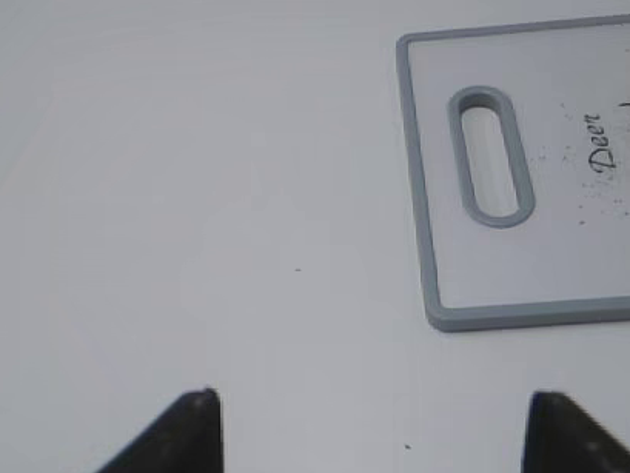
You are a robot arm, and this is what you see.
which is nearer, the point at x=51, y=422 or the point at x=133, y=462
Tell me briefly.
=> The point at x=133, y=462, by the look of it.
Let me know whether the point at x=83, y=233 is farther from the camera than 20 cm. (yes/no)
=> yes
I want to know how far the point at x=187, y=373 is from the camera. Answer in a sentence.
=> The camera is 38.6 cm from the point at x=187, y=373.
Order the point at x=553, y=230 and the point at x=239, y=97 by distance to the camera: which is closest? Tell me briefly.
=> The point at x=553, y=230, I think.
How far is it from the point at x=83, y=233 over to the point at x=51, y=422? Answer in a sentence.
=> It's about 11.6 cm.
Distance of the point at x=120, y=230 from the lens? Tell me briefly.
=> Looks like 44.6 cm.
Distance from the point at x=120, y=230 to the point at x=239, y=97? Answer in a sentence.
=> They're about 12.2 cm apart.
